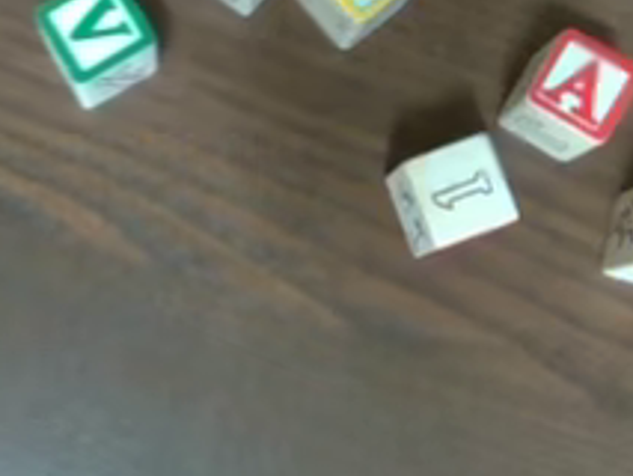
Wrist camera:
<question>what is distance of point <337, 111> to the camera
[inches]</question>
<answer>13.8</answer>
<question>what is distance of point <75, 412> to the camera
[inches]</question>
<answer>12.8</answer>
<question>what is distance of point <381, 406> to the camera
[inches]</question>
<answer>13.4</answer>
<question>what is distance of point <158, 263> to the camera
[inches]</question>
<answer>13.2</answer>
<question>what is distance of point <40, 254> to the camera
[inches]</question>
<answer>13.0</answer>
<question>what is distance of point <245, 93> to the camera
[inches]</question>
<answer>13.7</answer>
